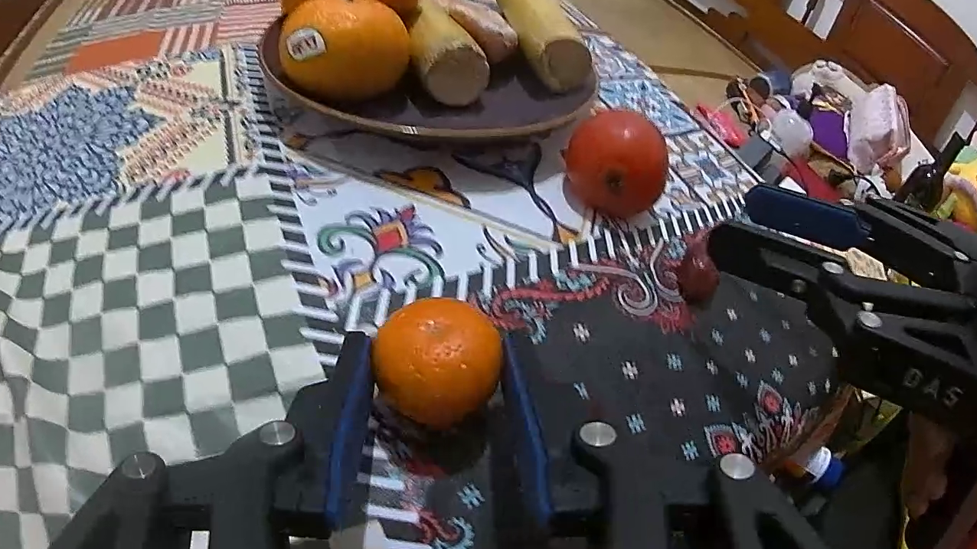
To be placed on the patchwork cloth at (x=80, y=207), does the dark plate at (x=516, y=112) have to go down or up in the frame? down
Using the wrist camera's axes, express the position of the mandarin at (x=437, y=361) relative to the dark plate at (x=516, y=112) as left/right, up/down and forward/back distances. 4.0 cm to the left, 9.1 cm down, 13.0 cm back
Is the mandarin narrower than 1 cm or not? no
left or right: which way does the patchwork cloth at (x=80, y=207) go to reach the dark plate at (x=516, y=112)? right
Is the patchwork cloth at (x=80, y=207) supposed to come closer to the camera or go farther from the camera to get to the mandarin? closer
